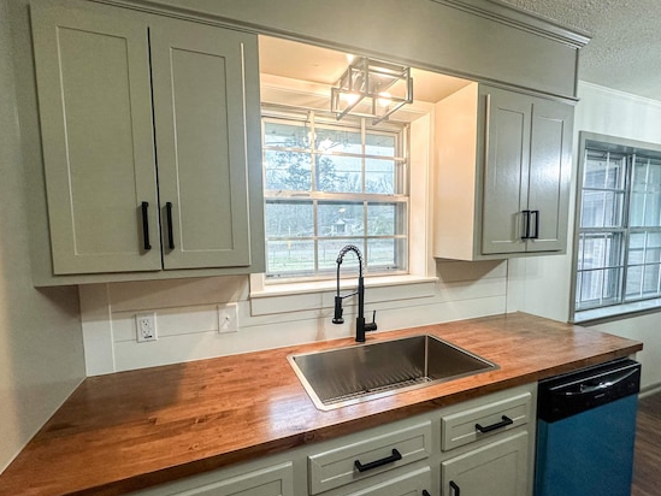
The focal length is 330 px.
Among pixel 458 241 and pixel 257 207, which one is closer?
pixel 257 207

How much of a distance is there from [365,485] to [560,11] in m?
2.27

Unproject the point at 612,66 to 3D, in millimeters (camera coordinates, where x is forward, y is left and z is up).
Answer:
(2185, -1868, 1196)

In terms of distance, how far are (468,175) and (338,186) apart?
27.1 inches

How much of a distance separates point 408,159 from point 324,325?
1135mm

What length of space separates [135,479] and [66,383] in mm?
603

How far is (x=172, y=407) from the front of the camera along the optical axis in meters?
1.08

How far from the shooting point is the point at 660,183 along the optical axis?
124 inches

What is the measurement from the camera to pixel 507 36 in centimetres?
162

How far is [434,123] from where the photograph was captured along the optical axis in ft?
6.21

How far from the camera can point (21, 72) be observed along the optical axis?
37.8 inches

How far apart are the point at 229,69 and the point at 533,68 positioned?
1.53 m

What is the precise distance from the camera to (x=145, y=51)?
1.05 metres

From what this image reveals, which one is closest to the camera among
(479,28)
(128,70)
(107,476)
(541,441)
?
(107,476)

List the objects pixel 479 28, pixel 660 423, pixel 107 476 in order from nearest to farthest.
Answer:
1. pixel 107 476
2. pixel 479 28
3. pixel 660 423

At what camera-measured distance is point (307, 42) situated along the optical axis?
127 cm

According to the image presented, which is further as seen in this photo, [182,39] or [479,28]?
[479,28]

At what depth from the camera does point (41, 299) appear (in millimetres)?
1022

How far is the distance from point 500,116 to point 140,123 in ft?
5.19

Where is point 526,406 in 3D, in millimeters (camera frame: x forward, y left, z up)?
(1298, -803, -648)

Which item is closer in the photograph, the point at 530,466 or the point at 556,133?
the point at 530,466

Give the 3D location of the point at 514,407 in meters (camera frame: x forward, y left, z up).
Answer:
(1.27, -0.74, -0.64)

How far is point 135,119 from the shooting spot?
105 centimetres
